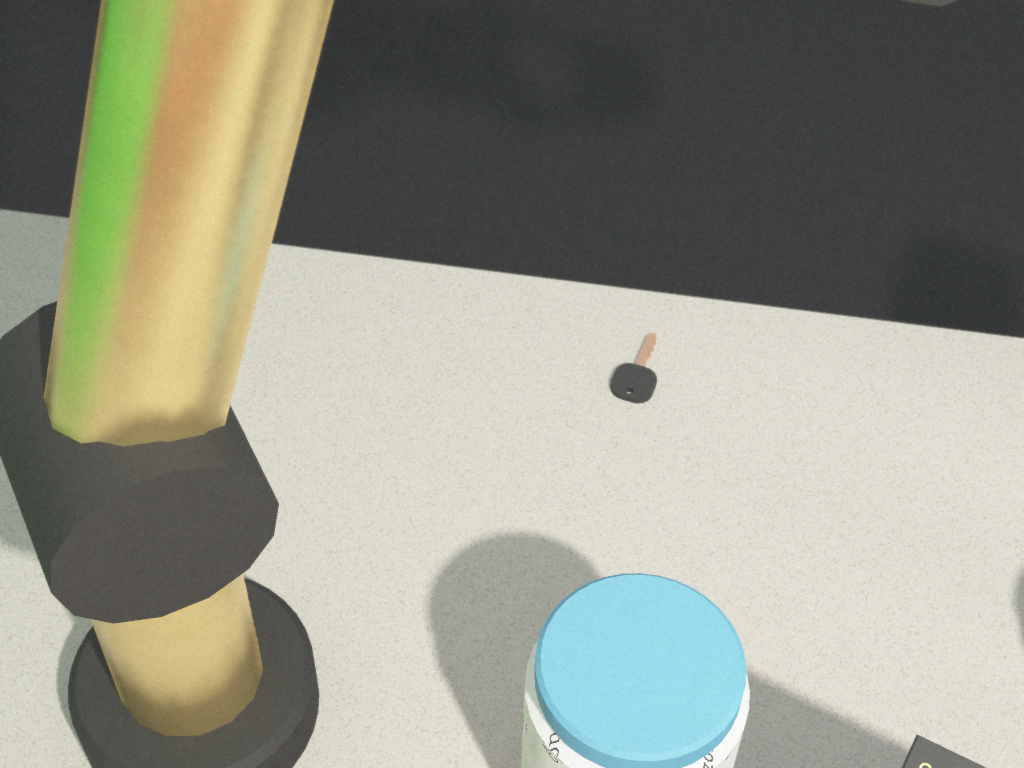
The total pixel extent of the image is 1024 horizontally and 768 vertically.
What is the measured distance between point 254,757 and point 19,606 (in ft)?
0.519

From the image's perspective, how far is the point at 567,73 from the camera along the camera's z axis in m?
2.096

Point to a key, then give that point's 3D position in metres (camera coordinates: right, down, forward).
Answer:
(636, 377), at (0.066, -0.003, 0.845)

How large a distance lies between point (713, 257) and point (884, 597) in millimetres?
1156

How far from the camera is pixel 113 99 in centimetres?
44.7

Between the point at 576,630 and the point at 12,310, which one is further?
the point at 12,310

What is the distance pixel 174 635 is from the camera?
61.4 cm

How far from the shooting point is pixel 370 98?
206.0 cm

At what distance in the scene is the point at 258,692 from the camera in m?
0.691

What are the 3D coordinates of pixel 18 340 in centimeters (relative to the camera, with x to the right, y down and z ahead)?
(-17.3, -1.5, 56.1)

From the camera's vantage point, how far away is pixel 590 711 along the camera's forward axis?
0.583 m

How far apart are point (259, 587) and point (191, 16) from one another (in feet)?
1.185

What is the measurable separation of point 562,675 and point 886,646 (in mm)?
223

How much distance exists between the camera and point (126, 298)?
48.5cm

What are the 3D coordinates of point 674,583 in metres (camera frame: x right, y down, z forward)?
(0.063, 0.077, 0.617)

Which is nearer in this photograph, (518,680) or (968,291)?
(518,680)

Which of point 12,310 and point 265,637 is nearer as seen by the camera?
point 265,637

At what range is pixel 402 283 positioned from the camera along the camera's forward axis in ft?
2.917
